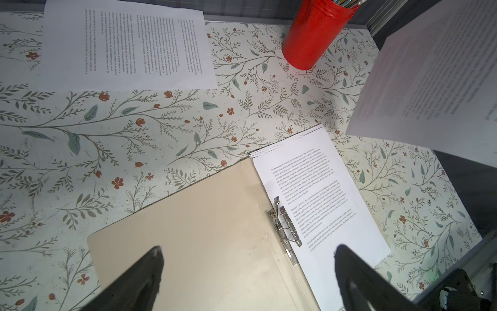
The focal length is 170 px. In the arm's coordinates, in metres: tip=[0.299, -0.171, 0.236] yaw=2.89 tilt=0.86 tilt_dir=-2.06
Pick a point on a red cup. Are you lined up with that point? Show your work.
Red cup: pixel (321, 18)
Where the gripper would land if lowered vertically: (212, 236)
Offset right in the image ≈ 0.188 m
Offset up in the image ≈ 0.389 m
Image right, in the arm's axes = (cos(yaw), sin(yaw)) = (cos(2.89), sin(2.89)) = (-0.969, 0.249)
Image up, in the arm's axes = (-sin(yaw), cos(yaw)) = (-0.249, -0.969)
Move = offset right × image right + offset up × image up = 0.188 × (-0.969, 0.249) + 0.389 × (-0.249, -0.969) = (-0.279, -0.330) m
Target = tip + move = (0.299, -0.171) + (-0.279, -0.330) = (0.020, -0.501) m
Distance to move = √((-0.279)² + (-0.330)²) = 0.432 m
Lined up (within 0.02 m)? 0.432 ≥ 0.02, so no
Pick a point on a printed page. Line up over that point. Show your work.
Printed page: pixel (119, 46)
Where the gripper would land if lowered vertically: (212, 236)
Offset right in the image ≈ -0.204 m
Offset up in the image ≈ 0.332 m
Image right, in the arm's axes = (cos(yaw), sin(yaw)) = (cos(2.89), sin(2.89)) = (-0.969, 0.249)
Image up, in the arm's axes = (-sin(yaw), cos(yaw)) = (-0.249, -0.969)
Move = offset right × image right + offset up × image up = -0.204 × (-0.969, 0.249) + 0.332 × (-0.249, -0.969) = (0.115, -0.373) m
Target = tip + move = (0.299, -0.171) + (0.115, -0.373) = (0.414, -0.544) m
Distance to move = √(0.115² + (-0.373)²) = 0.390 m
Lined up to begin with (within 0.02 m)? 0.390 ≥ 0.02, so no
